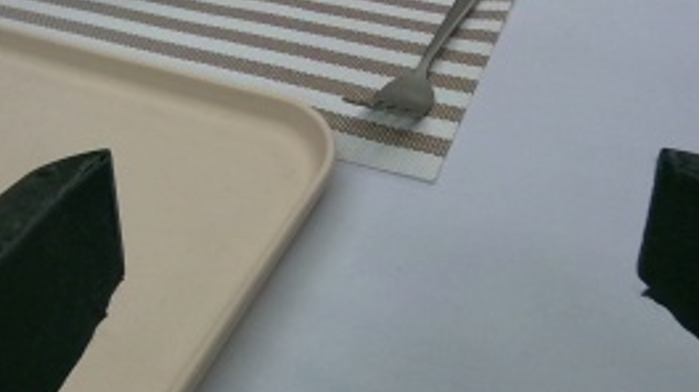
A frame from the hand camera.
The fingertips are 3in off the work surface.
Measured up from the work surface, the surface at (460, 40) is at 0in.
